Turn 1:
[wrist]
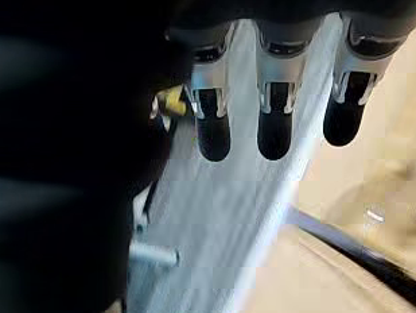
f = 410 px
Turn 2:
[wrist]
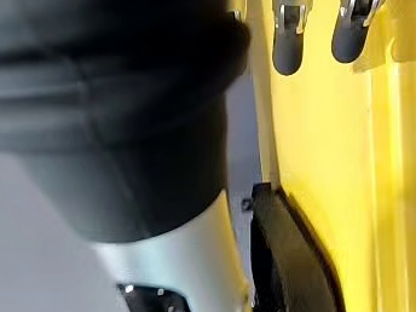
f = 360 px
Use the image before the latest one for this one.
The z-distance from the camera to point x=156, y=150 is 6.8 centimetres.
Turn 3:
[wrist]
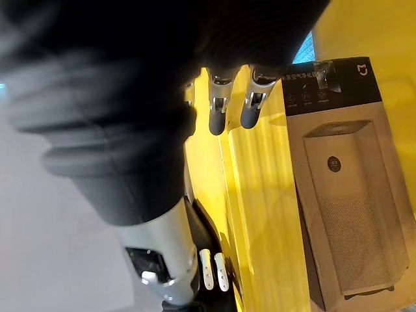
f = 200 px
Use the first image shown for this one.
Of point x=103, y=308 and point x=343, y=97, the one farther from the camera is point x=343, y=97.
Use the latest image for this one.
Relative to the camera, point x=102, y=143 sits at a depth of 6.5 centimetres.
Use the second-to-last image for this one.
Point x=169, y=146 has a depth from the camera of 7.3 centimetres.
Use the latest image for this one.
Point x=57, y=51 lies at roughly 4.3 centimetres from the camera.
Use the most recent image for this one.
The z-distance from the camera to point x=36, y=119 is 5.9 centimetres.
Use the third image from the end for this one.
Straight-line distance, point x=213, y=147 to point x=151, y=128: 10.5 centimetres.
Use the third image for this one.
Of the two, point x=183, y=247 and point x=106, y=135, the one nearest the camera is point x=106, y=135.
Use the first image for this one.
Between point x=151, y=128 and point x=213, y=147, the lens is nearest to point x=151, y=128.
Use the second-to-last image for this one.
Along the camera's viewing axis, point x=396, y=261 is 19.6 centimetres out.
